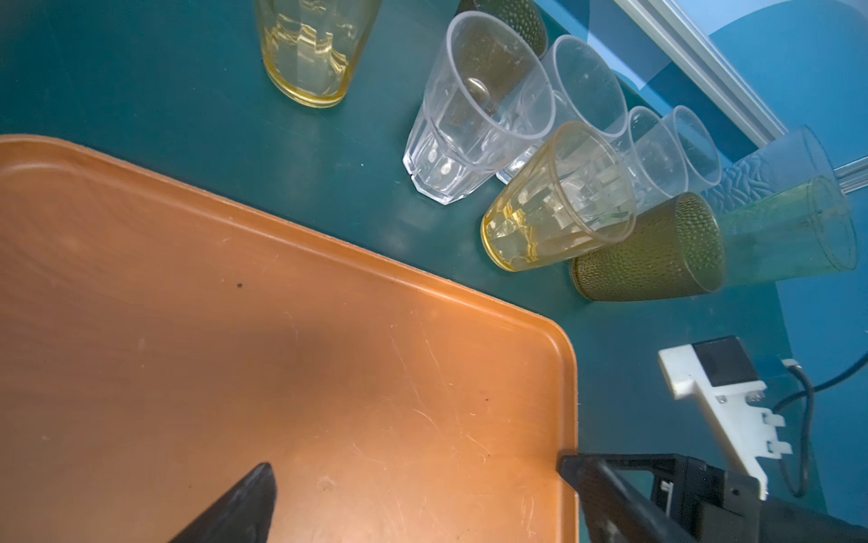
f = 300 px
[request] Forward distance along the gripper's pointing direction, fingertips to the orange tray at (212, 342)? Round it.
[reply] 8 cm
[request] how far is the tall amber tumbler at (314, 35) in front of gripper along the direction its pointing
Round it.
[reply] 16 cm
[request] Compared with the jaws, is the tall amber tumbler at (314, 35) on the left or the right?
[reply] left
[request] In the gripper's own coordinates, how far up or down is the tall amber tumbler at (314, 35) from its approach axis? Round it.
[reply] up 14 cm
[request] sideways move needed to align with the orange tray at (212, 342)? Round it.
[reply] left 11 cm
